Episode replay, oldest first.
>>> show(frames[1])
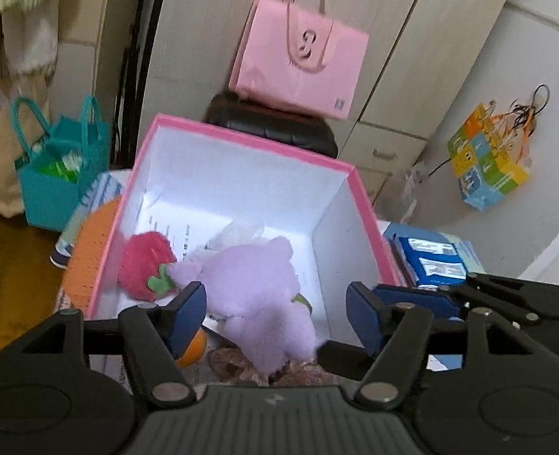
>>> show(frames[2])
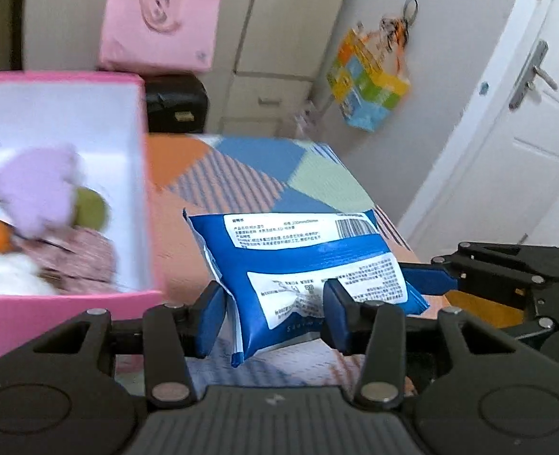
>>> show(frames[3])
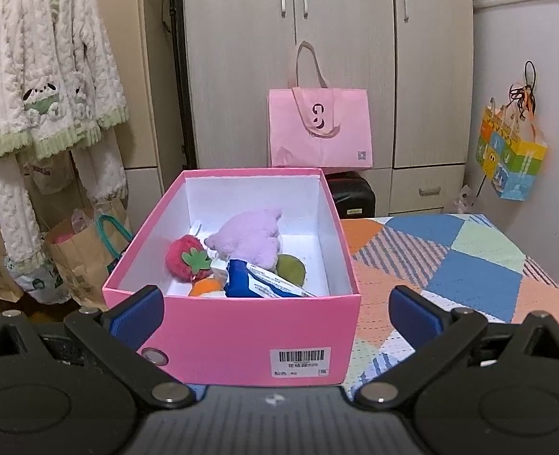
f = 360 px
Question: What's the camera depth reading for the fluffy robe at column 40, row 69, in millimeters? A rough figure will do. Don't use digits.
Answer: seven hundred nine millimetres

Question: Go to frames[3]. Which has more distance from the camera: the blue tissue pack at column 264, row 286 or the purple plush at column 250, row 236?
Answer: the purple plush

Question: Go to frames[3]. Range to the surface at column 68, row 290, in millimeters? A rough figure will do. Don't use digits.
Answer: one thousand ninety-three millimetres

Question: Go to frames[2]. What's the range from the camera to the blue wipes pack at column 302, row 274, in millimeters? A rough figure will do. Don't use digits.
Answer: one hundred sixty-nine millimetres

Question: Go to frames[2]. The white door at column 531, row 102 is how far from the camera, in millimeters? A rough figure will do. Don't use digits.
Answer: eight hundred four millimetres

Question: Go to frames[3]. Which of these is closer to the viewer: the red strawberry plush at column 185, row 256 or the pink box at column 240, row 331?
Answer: the pink box

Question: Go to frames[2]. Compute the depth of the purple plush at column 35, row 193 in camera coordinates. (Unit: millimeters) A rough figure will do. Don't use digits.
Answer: two hundred thirty-one millimetres

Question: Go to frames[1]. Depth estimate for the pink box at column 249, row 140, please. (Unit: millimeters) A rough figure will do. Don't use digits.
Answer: three hundred twenty-eight millimetres

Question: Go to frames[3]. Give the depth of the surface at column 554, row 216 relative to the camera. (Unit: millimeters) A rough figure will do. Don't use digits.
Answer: eight hundred ten millimetres

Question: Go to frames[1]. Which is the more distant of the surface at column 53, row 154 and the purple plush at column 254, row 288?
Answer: the surface at column 53, row 154

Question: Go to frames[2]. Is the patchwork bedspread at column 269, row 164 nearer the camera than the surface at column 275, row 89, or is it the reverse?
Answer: the patchwork bedspread at column 269, row 164

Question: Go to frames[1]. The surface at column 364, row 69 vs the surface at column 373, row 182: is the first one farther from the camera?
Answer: no

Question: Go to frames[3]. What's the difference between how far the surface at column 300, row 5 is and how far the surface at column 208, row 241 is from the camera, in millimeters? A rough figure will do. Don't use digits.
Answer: five hundred thirty-one millimetres

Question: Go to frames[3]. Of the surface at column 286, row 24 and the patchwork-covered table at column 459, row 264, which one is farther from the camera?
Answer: the surface at column 286, row 24

